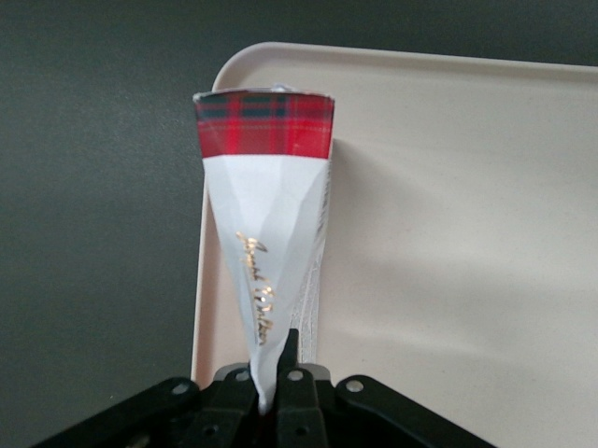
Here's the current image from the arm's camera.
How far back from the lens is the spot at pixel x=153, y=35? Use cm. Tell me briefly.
Roughly 21.6 cm.
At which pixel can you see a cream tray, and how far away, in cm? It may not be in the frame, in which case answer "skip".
x=448, y=233, 21.4 cm
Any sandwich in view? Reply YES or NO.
NO
